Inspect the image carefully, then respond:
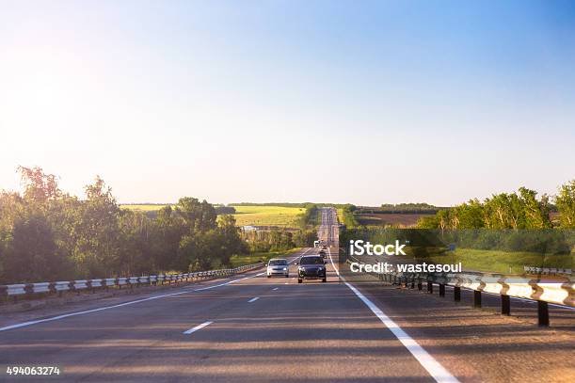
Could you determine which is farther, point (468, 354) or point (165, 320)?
point (165, 320)

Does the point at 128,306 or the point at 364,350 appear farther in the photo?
the point at 128,306

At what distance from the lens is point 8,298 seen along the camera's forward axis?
22972 mm

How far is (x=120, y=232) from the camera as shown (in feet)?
240

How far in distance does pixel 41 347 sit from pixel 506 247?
66622 mm

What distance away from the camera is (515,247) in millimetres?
65515

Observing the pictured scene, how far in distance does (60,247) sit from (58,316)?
2203cm

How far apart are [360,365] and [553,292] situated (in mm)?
4593

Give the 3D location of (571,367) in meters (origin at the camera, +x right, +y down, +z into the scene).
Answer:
(3.57, 2.21, 7.24)

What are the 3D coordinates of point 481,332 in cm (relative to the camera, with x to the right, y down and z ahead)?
(360, 262, 1070)

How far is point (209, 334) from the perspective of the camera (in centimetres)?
1068

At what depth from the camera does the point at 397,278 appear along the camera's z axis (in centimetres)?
2989

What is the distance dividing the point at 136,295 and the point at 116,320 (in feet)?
47.6

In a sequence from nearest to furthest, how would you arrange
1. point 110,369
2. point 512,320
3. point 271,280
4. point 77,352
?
point 110,369
point 77,352
point 512,320
point 271,280

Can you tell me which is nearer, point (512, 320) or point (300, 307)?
point (512, 320)

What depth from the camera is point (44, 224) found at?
33675mm

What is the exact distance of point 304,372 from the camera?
23.1 feet

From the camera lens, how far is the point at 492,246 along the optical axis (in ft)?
240

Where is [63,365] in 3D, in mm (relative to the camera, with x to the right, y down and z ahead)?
(-2993, 2327, 7695)

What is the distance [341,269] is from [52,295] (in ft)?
147

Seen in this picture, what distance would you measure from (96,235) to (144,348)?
63582 millimetres

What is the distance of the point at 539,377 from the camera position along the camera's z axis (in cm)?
666

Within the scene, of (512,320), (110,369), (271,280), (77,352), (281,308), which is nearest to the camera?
(110,369)
